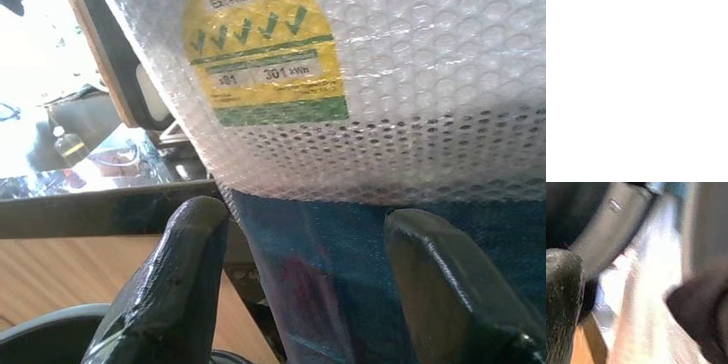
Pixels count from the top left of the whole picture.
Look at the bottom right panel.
- the spot at pixel [589, 256] distance from lens: 14.3in.
- depth reading for the spot at pixel [717, 247]: 12.4in.
- distance from camera to the spot at pixel [583, 243]: 14.4in.
- range to the spot at pixel [574, 315]: 3.5in.
- direct distance the spot at pixel [642, 215]–the spot at pixel [717, 247]: 2.9in.
